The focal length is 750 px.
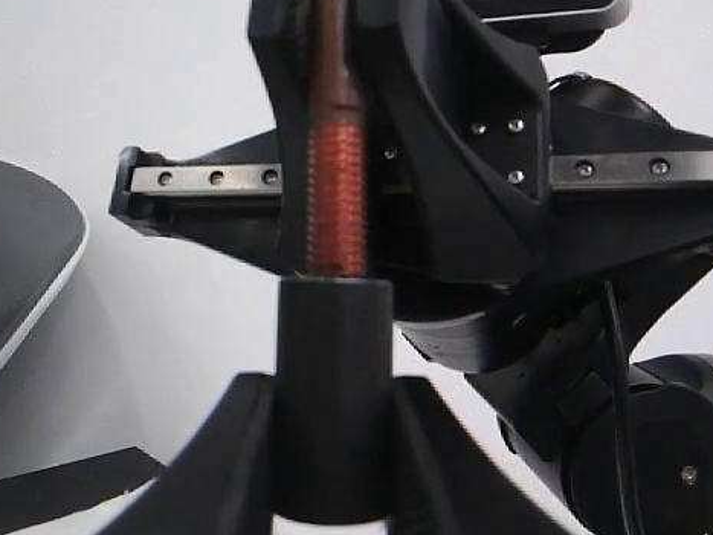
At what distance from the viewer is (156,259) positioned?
0.851 m

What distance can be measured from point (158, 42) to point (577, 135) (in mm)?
741

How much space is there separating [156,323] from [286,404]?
783mm

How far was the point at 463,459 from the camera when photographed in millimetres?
92

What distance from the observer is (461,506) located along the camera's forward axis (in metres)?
0.082

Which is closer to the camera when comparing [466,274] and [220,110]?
[466,274]

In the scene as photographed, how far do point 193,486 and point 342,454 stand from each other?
0.027m

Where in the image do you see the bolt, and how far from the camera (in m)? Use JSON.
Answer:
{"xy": [335, 193], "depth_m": 0.111}

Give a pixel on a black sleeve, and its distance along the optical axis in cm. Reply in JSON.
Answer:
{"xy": [335, 392], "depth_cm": 10.6}

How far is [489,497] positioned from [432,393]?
27mm

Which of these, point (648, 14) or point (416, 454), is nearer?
point (416, 454)

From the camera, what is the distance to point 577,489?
275 mm

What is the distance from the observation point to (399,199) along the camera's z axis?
0.179 m

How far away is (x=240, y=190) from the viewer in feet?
0.611

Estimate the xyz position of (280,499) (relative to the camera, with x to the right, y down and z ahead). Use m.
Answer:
(-0.011, 0.032, 0.108)

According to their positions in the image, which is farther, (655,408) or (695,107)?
(695,107)

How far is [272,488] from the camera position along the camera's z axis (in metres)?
0.109

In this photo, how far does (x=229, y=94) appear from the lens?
2.589ft

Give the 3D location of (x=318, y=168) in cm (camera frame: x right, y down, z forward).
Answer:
(-0.6, -1.5, 11.3)
